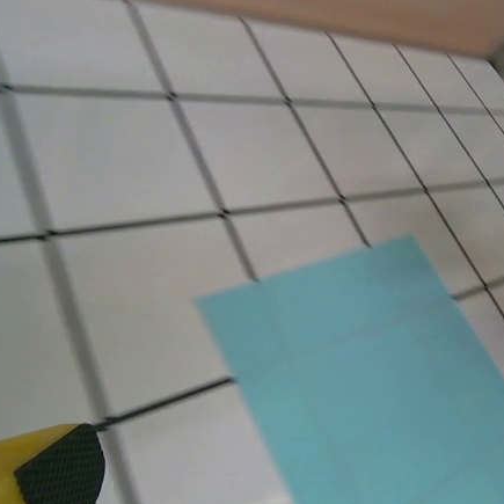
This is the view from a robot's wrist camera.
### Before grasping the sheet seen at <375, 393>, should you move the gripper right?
Yes.

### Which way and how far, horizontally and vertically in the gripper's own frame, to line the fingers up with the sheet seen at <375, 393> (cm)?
3.4cm right; 11.1cm down.

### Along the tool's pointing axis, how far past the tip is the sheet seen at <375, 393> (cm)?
14.8cm.

